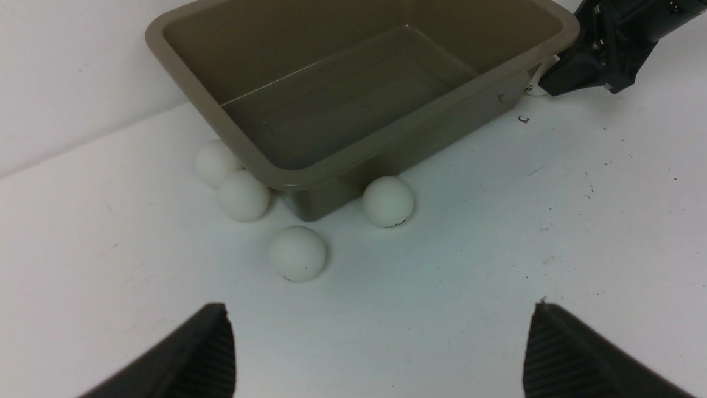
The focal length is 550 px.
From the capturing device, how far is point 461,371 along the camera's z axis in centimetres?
37.4

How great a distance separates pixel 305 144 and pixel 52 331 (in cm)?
25.3

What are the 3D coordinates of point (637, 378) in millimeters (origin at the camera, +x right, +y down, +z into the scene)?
(44, 28, 84)

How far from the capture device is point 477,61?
0.571m

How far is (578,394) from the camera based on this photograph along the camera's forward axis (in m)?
0.092

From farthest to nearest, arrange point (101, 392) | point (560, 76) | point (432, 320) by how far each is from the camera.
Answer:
point (560, 76) > point (432, 320) > point (101, 392)

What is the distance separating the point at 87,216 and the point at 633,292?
0.461m

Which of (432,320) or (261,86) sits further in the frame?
(261,86)

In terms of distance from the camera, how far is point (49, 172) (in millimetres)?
531

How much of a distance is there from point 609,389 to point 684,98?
0.621 meters

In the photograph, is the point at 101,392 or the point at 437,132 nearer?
the point at 101,392

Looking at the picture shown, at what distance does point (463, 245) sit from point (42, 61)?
37.4 centimetres

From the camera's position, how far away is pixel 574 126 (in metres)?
0.553

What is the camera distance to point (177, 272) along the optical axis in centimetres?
45.2

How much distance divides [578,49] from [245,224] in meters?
0.324

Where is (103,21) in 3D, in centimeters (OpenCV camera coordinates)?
(-20.5, -14.6, 46.1)

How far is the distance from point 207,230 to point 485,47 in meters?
0.327

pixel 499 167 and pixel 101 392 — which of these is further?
pixel 499 167

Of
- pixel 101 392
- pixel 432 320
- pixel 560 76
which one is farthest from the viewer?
pixel 560 76

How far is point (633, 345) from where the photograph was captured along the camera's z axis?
389mm

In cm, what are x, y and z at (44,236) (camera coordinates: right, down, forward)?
(-26.6, 3.2, 48.1)

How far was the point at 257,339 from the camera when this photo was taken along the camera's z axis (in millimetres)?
407

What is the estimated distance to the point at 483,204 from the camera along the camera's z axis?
47.6 cm
